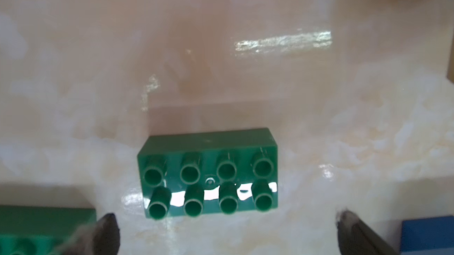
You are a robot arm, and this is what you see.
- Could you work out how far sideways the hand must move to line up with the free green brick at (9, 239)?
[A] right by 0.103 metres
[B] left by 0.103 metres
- [B] left by 0.103 metres
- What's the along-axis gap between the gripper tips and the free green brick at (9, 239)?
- 0.008 metres
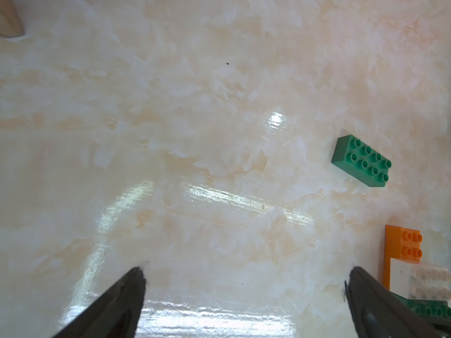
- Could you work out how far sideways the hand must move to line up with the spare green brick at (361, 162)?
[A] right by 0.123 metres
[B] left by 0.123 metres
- [A] right by 0.123 metres
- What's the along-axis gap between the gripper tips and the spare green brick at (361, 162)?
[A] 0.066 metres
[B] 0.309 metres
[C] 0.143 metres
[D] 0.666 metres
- [C] 0.143 metres
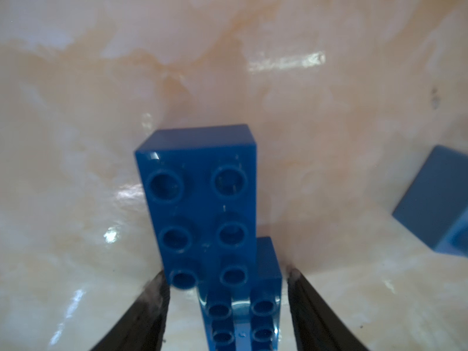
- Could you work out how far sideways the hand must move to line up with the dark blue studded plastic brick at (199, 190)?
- Left by 0.008 metres
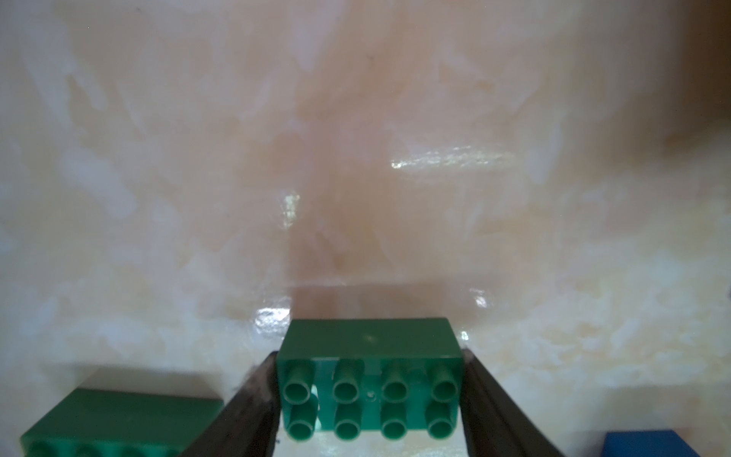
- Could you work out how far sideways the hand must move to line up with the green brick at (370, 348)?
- Right by 0.001 metres
